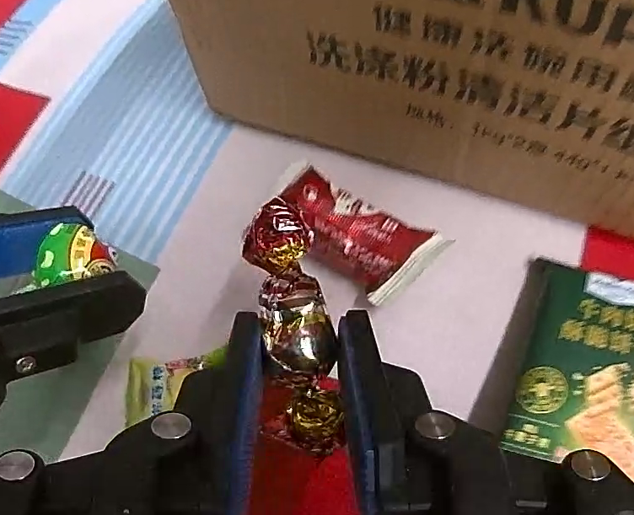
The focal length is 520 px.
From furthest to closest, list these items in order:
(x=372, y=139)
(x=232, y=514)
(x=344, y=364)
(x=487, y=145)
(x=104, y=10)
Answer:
(x=104, y=10) > (x=372, y=139) > (x=487, y=145) > (x=344, y=364) > (x=232, y=514)

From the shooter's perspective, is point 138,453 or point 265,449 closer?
point 138,453

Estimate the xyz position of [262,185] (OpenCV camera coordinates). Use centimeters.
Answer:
(-2.0, -2.7, 19.3)

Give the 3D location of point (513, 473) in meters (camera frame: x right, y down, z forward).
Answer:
(0.032, 0.036, 0.075)

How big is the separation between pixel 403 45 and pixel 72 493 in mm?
125

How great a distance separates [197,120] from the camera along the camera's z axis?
0.692ft

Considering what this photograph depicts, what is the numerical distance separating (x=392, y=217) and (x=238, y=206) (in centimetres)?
6.0

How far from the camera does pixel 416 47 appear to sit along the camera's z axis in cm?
12.6

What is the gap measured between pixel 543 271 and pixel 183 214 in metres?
0.13

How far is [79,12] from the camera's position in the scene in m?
0.26

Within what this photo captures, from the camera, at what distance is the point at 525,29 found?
0.344ft

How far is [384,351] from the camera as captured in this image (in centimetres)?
16.2

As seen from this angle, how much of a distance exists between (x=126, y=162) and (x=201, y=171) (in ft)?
0.12

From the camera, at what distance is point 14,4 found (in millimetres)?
278

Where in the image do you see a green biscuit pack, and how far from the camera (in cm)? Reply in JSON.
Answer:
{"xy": [587, 365], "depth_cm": 13.0}

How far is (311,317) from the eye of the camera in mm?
116

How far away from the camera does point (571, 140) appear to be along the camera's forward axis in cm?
13.1

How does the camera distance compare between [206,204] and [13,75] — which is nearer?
[206,204]
